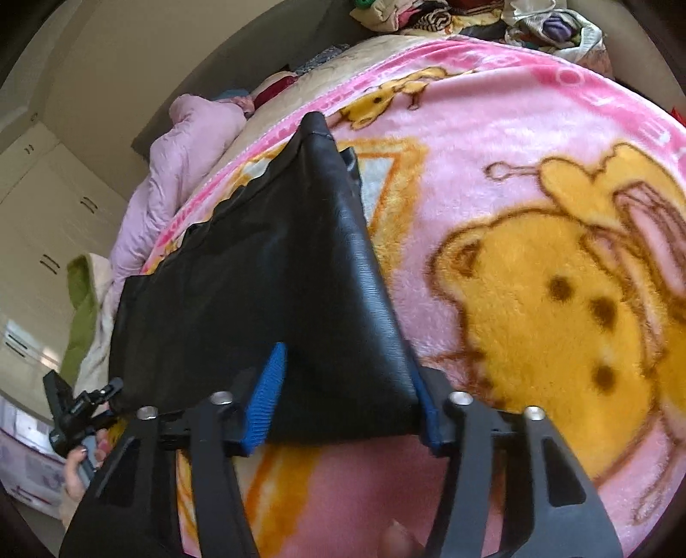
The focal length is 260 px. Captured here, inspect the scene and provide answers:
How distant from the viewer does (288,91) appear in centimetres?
108.7

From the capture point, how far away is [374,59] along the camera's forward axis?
2.051 feet

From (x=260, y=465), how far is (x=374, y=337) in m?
0.116

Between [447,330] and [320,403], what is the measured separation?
0.067 metres

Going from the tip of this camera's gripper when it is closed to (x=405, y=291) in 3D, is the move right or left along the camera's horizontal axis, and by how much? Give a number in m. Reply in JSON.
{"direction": "right", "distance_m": 0.034}

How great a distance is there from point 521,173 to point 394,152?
12.5 centimetres

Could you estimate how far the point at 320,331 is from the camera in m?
0.113

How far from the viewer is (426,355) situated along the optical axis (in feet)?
0.374

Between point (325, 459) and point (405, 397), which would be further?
point (325, 459)

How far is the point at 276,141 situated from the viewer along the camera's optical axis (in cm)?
46.8

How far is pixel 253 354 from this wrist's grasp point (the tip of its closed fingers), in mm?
51

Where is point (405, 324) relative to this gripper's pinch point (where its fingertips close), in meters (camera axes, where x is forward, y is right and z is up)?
(0.001, 0.032, 0.015)

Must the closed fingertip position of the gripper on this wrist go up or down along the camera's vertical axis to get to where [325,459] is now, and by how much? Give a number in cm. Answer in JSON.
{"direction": "down", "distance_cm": 5.4}

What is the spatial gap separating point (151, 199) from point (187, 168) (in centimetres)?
18.5

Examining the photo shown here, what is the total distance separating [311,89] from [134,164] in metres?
2.242

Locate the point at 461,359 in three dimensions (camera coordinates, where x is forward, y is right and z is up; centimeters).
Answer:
(10.3, 5.2, -3.4)

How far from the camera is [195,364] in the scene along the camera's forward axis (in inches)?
6.56

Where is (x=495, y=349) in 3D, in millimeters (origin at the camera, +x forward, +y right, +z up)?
(95, 66, -29)

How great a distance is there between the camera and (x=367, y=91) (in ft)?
1.273

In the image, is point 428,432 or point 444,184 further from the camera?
point 444,184

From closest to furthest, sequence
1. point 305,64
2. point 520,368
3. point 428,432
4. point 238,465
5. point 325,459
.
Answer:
point 428,432, point 520,368, point 325,459, point 238,465, point 305,64

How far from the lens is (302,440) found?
4.60 inches

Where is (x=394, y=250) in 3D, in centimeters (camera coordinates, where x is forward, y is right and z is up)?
(16.1, 3.3, 1.9)

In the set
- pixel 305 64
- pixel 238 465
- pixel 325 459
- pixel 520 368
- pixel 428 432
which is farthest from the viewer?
pixel 305 64

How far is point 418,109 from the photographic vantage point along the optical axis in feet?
0.800

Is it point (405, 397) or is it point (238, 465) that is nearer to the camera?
point (405, 397)

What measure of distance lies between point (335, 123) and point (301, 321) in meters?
0.328
